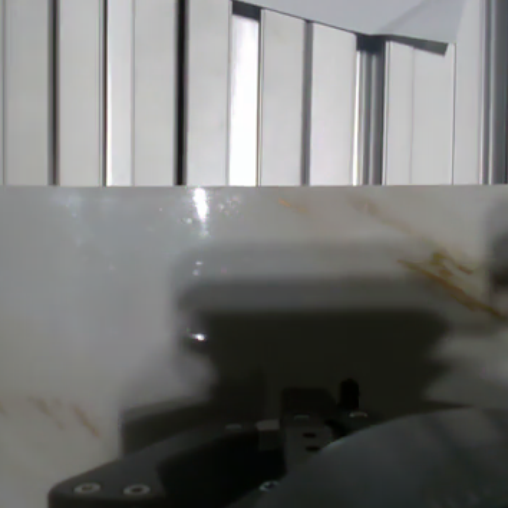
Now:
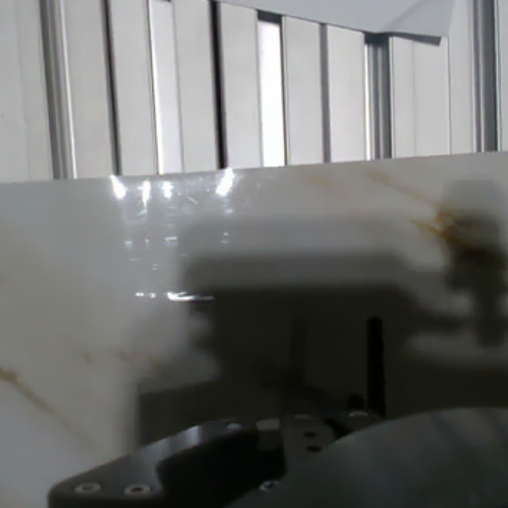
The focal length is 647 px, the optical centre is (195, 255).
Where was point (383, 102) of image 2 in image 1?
[376, 118]
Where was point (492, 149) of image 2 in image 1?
[502, 181]
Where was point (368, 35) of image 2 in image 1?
[361, 37]
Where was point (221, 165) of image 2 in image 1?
[179, 181]
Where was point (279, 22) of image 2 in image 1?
[257, 17]
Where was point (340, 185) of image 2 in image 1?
[320, 214]
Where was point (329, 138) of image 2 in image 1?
[309, 156]
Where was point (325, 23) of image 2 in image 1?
[311, 20]
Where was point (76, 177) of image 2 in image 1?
[5, 183]
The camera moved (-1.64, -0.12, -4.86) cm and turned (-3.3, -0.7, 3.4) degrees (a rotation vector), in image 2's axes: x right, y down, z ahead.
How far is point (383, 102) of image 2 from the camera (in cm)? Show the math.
Same point in image 1: (376, 118)
Lens distortion: small
Corrected for the turn = (376, 118) rotated by (3.3, 0.7, -3.4) degrees = (378, 67)
Parallax in y = 67 - 102 = -35 px
Pixels from centre = 67 - 255 = -188 px
Depth = (focal length · move down - pixels from centre · move ahead) / parallax = (647 · (-0.12) - (-188) · (-4.86)) / (-35) = (-77.64 - 913.68) / (-35) = -991.32 / (-35) = 28.3 cm
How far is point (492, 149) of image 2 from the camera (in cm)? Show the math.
Same point in image 1: (502, 181)
Lens distortion: small
Corrected for the turn = (502, 181) rotated by (3.3, 0.7, -3.4) degrees = (508, 124)
Parallax in y = 124 - 149 = -25 px
Pixels from centre = 124 - 255 = -131 px
Depth = (focal length · move down - pixels from centre · move ahead) / parallax = (647 · (-0.12) - (-131) · (-4.86)) / (-25) = (-77.64 - 636.66) / (-25) = -714.3 / (-25) = 28.6 cm
